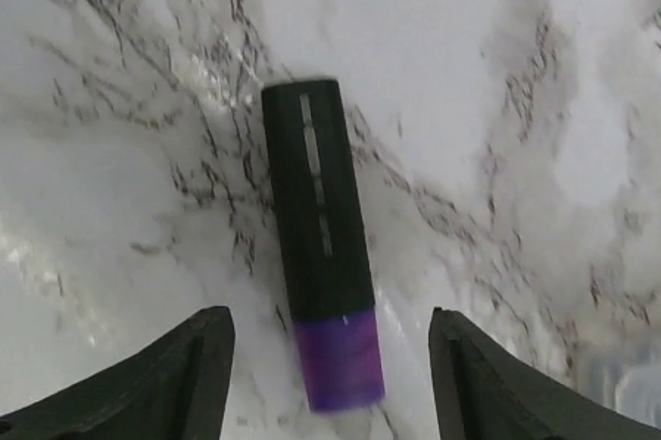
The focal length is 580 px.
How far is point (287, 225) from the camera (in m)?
0.176
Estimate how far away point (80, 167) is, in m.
0.172
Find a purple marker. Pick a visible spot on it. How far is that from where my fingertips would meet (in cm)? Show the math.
Where the fingertips would meet: at (330, 323), depth ≈ 14.9 cm
Purple marker: at (324, 249), depth ≈ 17.6 cm
Ahead = object depth - fingertip depth = 17.6 - 14.9 = 2.7 cm
Right of the fingertips ≈ -0.3 cm
Down from the fingertips ≈ -1.9 cm
Distance = √(ahead² + right² + down²) = √(2.7² + (-0.3)² + (-1.9)²) = 3.3 cm
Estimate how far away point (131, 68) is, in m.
0.170
